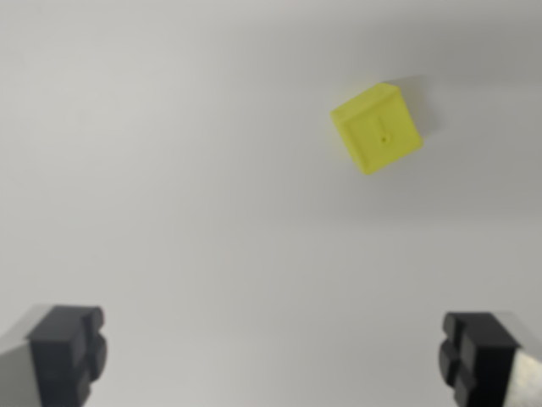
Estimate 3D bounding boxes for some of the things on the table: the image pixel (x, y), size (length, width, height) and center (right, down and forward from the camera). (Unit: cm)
yellow cube: [376, 126], [5.9, 5.7, 5.1], [8.9, -6.8, 37.7] cm

